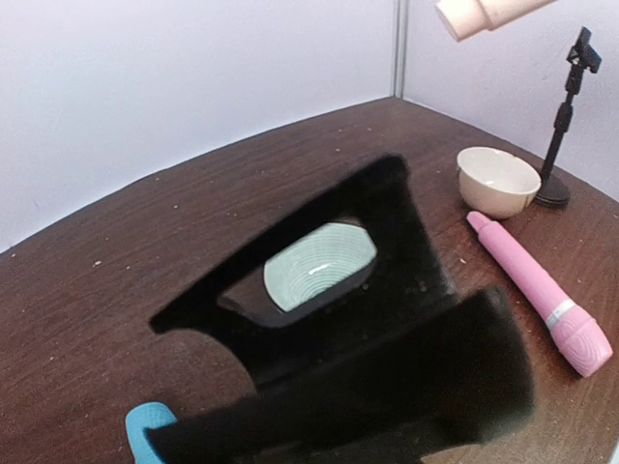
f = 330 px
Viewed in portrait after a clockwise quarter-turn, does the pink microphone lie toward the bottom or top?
bottom

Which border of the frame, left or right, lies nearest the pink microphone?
right

